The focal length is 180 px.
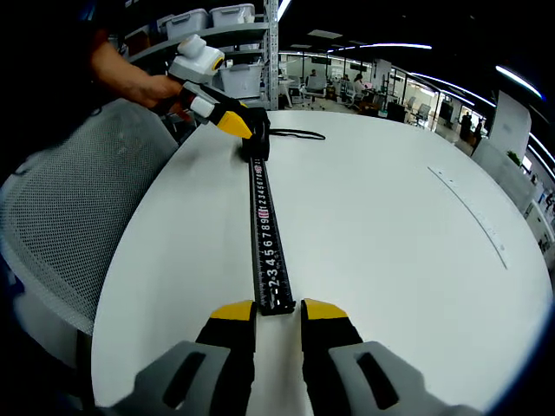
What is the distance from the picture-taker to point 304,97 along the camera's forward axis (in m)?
3.838

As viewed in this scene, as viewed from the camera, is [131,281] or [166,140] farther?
[166,140]

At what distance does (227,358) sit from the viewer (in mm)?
48

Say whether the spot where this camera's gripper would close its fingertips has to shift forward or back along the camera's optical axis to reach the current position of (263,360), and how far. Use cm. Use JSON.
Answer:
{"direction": "back", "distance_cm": 2.9}

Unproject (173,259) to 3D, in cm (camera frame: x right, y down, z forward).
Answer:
(-10.7, 4.5, 15.7)

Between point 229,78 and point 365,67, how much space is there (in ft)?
18.879

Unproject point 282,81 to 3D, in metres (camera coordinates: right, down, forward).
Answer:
(0.039, -2.858, 3.214)

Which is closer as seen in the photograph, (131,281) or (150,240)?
(131,281)

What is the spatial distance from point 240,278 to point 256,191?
0.354 feet

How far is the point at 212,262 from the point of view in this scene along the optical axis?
15.7cm

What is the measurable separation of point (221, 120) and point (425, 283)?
0.302 m

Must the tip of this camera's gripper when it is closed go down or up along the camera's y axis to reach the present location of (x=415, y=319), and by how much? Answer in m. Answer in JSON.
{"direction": "down", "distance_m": 0.030}

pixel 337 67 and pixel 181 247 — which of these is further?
pixel 337 67

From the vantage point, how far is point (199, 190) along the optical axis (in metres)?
0.240

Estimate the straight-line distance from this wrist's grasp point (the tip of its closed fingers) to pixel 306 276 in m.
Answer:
0.030

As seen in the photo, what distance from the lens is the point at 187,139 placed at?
16.43 inches

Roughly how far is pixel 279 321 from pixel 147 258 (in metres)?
0.148

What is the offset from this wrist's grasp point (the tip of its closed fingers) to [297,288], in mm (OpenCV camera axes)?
(10, -1, 15)

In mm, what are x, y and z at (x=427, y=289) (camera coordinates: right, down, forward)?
(144, 74, 126)

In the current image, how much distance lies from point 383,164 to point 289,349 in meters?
0.337

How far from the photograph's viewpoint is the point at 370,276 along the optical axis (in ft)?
0.473

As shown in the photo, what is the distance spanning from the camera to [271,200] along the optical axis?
20.6 cm

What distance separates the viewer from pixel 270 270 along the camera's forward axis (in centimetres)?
14.0

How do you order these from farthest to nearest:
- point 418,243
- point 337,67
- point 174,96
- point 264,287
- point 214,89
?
point 337,67 > point 214,89 > point 174,96 > point 418,243 > point 264,287

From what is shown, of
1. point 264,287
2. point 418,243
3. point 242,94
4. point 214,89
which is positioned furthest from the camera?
point 242,94

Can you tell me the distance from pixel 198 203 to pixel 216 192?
0.029 metres

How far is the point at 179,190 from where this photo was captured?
9.51 inches
